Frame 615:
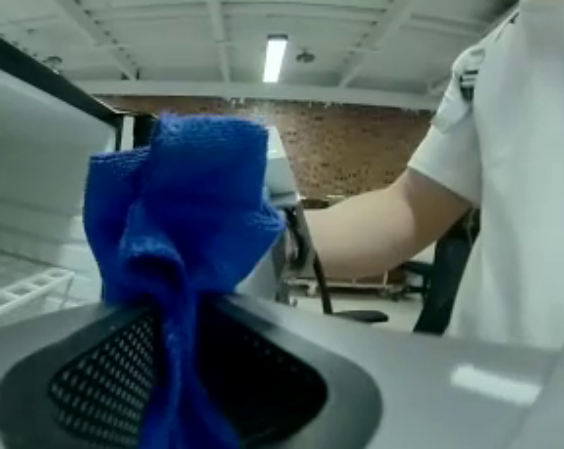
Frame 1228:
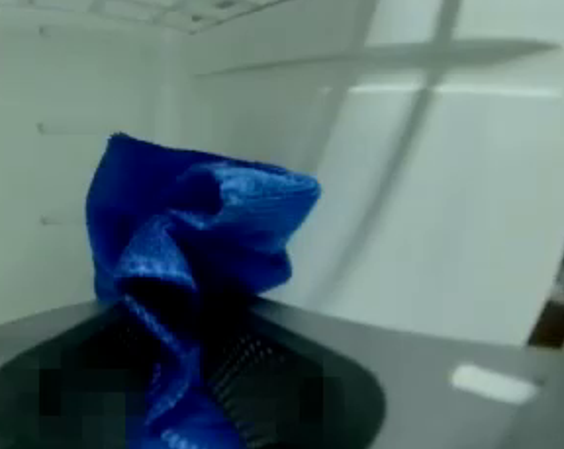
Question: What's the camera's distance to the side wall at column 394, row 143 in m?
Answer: 0.10 m

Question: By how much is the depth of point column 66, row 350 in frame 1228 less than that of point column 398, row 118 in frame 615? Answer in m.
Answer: 4.16 m

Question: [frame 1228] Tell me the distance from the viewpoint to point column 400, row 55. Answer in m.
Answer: 0.09 m

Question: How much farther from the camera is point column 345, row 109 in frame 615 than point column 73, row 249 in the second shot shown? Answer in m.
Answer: 3.95 m

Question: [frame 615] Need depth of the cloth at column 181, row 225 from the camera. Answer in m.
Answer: 0.10 m

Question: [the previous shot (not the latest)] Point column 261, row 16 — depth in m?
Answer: 2.52 m

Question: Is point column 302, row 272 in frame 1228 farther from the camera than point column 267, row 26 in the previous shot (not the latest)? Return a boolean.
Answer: false

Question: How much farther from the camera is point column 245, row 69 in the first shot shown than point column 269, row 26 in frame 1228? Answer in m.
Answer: 3.67 m

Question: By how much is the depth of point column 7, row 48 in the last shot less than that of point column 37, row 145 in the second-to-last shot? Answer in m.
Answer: 0.19 m

